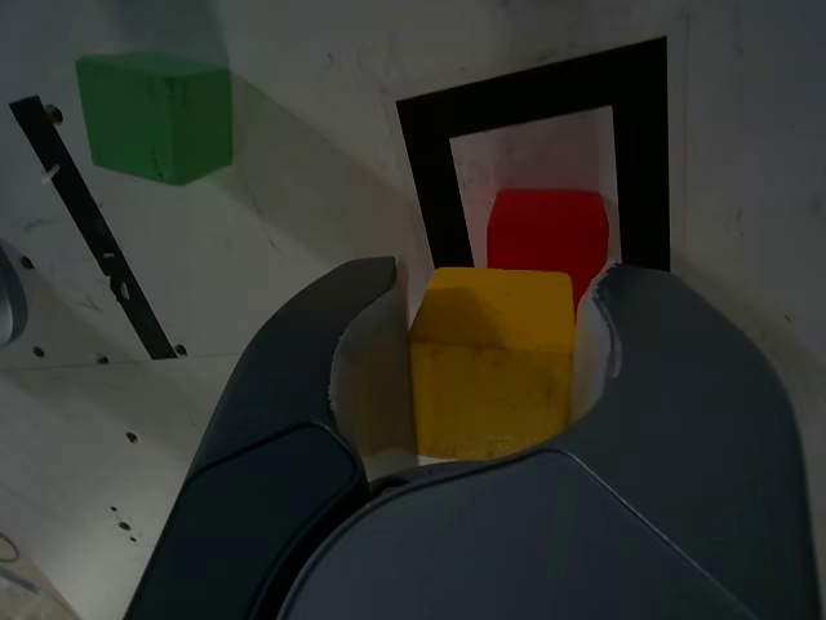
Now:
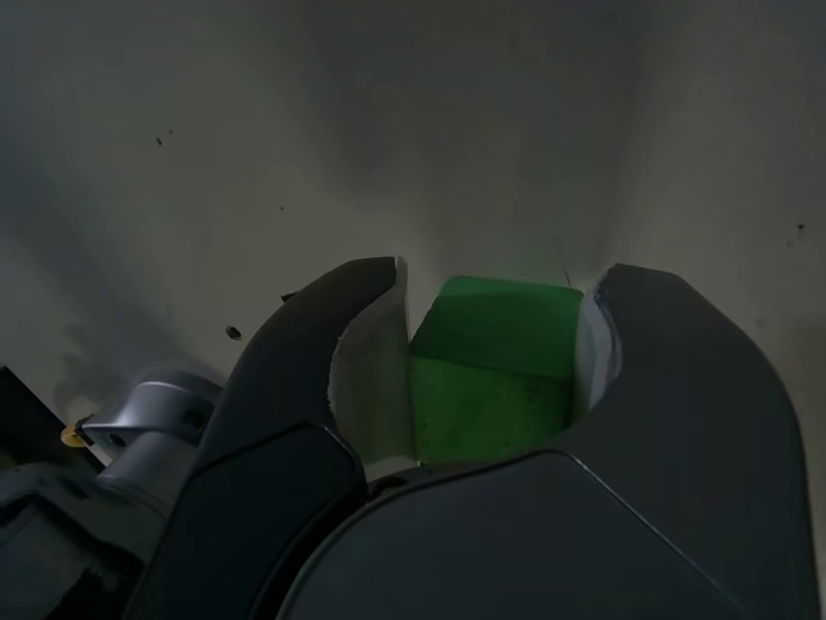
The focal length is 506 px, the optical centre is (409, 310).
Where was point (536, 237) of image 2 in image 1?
[182, 47]
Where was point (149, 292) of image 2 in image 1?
out of view
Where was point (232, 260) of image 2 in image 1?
out of view
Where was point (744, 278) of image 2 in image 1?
[308, 87]
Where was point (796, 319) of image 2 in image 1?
[343, 123]
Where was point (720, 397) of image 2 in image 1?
on the gripper
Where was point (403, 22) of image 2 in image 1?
out of view
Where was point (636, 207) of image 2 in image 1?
[239, 25]
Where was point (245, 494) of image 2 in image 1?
on the gripper
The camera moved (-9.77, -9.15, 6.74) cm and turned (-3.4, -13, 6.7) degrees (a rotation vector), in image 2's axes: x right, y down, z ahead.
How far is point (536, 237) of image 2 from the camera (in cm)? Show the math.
Same point in image 1: (182, 47)
Lens distortion: small
Without the rotation = (182, 47) rotated by (3.4, 13, -6.7) degrees = (276, 51)
Disparity in x = 276 - 536 = -260 px
Pixels from centre = 276 - 409 = -133 px
Depth = (focal length * move right - pixels from centre * move ahead) / disparity = (506 * (-9.77) - (-133) * 6.74) / (-260) = (-4943.62 - (-896.42)) / (-260) = -4047.2 / (-260) = 15.6 cm
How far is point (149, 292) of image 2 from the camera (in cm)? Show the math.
Same point in image 1: out of view, so can't triangulate
Depth: about 24.2 cm
